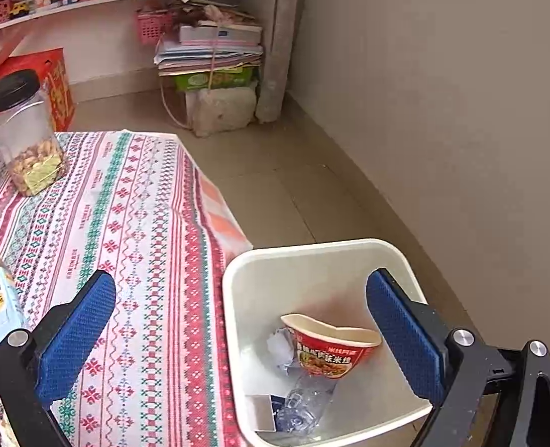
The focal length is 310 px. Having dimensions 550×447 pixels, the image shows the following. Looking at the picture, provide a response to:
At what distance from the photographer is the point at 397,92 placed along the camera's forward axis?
59.9 cm

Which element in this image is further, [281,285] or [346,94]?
[346,94]

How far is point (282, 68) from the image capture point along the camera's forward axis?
87.3cm

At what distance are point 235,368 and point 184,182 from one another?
294 mm

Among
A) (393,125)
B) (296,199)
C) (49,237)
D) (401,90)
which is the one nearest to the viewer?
(49,237)

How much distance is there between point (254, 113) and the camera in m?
0.988

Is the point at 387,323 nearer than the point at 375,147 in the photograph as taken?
Yes

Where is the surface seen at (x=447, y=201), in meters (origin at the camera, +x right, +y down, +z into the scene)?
(0.344, -0.034, 0.545)

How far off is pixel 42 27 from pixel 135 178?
3.332 ft

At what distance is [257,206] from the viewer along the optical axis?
0.785 meters

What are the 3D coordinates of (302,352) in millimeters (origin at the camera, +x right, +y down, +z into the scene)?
(44, 196, 440)

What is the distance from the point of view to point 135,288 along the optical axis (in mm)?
302

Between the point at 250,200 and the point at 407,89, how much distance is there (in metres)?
0.471

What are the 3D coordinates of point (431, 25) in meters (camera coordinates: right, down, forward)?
(0.317, -0.366, 0.452)

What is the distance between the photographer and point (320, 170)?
2.986 feet

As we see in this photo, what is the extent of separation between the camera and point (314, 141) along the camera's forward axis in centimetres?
95.3

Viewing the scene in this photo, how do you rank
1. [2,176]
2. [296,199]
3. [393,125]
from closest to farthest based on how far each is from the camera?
1. [2,176]
2. [393,125]
3. [296,199]

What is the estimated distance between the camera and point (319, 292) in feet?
1.420

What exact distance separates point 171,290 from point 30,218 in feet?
0.781

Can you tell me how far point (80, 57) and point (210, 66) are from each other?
63.9cm

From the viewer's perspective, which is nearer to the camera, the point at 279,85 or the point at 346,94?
the point at 346,94

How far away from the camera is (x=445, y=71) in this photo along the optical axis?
465 mm

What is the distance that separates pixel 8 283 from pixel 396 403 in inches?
19.15
